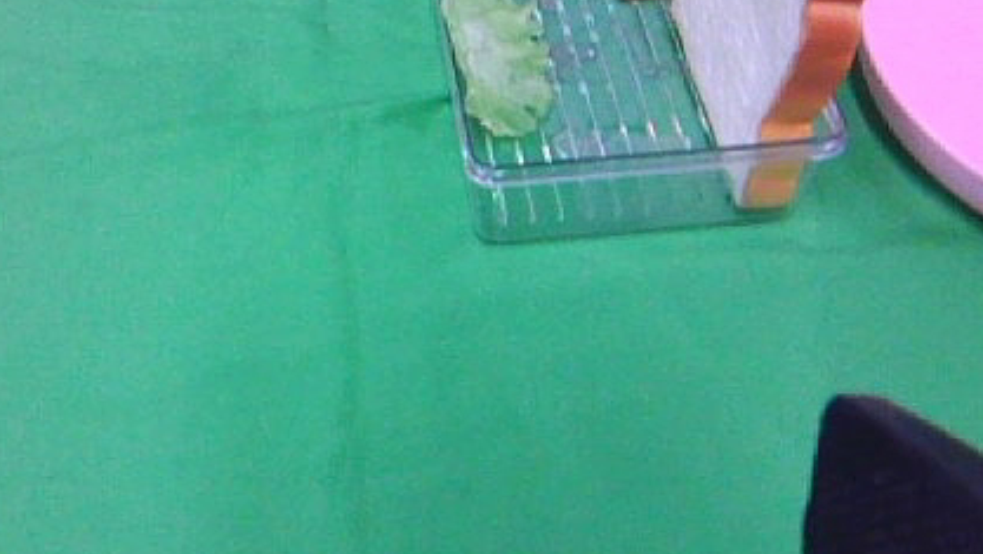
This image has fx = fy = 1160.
tool tip to the green cloth located at (50, 166) (cm): 37.7
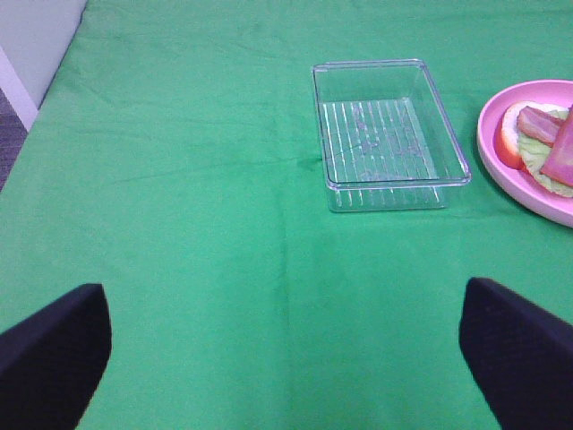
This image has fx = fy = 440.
tool tip to the green cloth located at (166, 183) (cm): 37.6
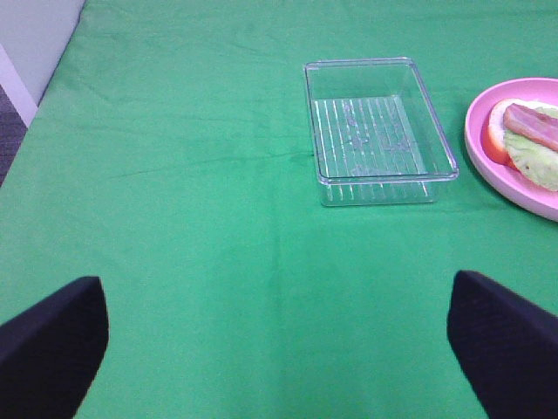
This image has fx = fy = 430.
tool tip to the green cloth located at (161, 178) (cm): 37.6
